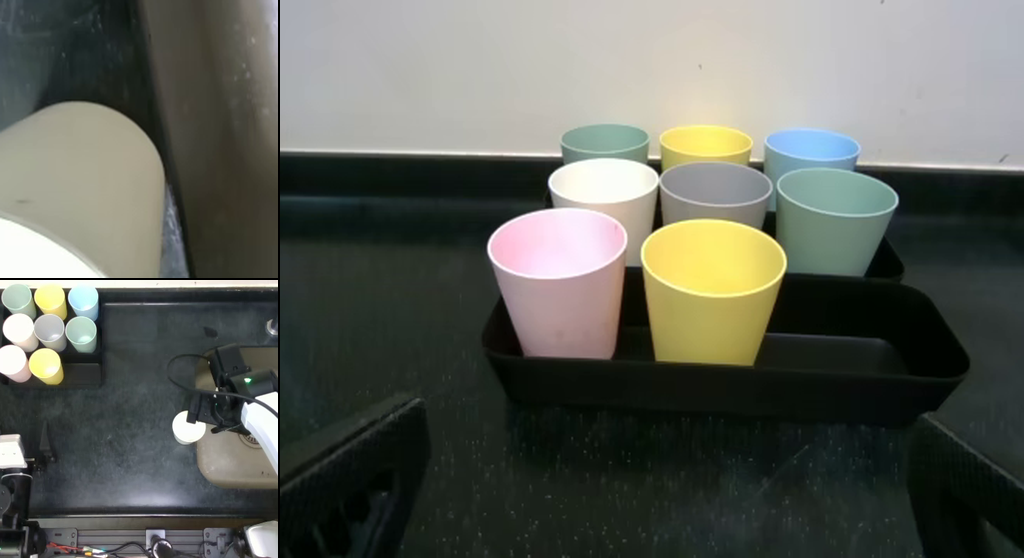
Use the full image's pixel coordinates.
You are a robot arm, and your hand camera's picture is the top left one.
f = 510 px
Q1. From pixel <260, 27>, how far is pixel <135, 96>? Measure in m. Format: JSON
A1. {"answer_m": 0.133}

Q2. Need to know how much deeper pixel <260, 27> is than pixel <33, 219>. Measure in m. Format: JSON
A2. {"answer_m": 0.175}

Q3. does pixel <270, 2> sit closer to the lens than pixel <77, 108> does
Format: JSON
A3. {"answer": false}

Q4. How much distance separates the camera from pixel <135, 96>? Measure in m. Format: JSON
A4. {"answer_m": 0.178}

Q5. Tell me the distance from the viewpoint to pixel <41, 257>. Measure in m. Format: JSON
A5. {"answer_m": 0.106}

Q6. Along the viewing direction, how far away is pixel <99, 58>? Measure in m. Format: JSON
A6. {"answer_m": 0.174}

